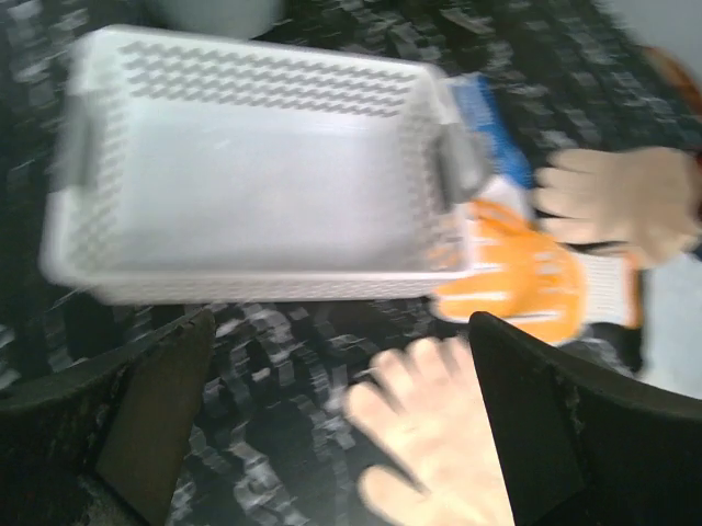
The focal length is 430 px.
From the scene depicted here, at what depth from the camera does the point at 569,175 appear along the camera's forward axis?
496mm

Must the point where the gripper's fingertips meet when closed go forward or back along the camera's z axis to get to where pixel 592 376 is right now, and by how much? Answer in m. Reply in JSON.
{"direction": "back", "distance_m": 0.062}

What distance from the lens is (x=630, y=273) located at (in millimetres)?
456

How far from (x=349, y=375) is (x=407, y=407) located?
55 millimetres

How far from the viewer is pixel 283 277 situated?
300 mm

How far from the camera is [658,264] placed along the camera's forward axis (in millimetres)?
472

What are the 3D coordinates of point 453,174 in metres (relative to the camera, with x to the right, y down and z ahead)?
(0.093, -0.077, 0.359)

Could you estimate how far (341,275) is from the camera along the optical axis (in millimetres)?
308

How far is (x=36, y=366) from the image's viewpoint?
1.026ft

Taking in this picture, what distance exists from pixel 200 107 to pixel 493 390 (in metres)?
0.38

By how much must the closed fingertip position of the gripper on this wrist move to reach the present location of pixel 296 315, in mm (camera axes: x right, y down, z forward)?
(-39, 23, 221)

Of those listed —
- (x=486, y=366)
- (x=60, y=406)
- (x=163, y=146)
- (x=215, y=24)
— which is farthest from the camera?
(x=215, y=24)

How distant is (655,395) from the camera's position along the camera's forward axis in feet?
0.25

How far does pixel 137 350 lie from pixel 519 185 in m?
0.43

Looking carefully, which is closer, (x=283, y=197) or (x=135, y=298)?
(x=135, y=298)

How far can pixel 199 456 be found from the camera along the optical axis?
31.6 cm

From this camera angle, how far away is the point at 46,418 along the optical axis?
0.220ft

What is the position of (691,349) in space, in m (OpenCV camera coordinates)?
(0.368, 0.087, 0.448)

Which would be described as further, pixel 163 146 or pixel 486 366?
pixel 163 146

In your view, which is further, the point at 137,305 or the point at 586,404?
the point at 137,305

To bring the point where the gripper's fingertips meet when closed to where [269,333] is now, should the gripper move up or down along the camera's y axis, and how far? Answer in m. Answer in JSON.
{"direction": "down", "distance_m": 0.037}

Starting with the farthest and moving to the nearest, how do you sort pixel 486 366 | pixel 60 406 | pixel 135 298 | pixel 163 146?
pixel 163 146 → pixel 135 298 → pixel 486 366 → pixel 60 406

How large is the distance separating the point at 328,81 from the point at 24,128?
272 millimetres

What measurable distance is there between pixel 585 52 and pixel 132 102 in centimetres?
58.9

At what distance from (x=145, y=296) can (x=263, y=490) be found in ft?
0.56

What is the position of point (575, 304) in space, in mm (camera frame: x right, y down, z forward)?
(224, 36, 410)

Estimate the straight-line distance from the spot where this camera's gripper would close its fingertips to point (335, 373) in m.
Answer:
0.22
